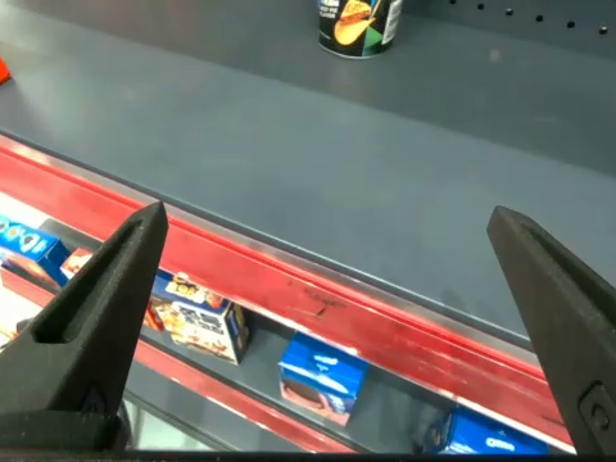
Operator: How far from the camera would you say the spot at pixel 307,211 is?
Options: 12.5 cm | 19.0 cm | 8.2 cm | 28.8 cm
Robot: 28.8 cm
Operator: How far back from the lens is the spot at pixel 313,19?
Options: 23.2 cm | 41.8 cm | 12.9 cm
Robot: 41.8 cm
Operator: For the spot at pixel 78,200 and the spot at pixel 511,21, which is farther from the camera?
Options: the spot at pixel 78,200 | the spot at pixel 511,21
Robot: the spot at pixel 511,21
Operator: Based on this photo, what's the distance between the spot at pixel 511,21 and the spot at pixel 307,211?
Options: 28.1 cm | 50.9 cm | 8.6 cm | 15.5 cm
Robot: 28.1 cm
